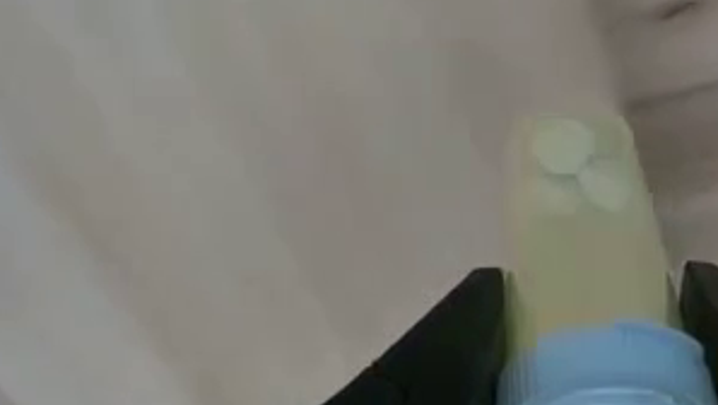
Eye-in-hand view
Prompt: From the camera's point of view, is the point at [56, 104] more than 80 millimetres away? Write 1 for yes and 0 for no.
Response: 1

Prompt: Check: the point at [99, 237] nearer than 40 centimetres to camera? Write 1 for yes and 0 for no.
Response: 1

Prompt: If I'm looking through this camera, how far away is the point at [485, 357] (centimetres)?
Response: About 8.1 centimetres

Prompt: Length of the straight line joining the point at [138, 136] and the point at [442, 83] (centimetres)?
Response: About 7.4 centimetres

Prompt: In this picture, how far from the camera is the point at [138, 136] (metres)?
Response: About 0.196 metres

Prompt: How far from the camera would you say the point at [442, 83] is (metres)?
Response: About 0.172 metres

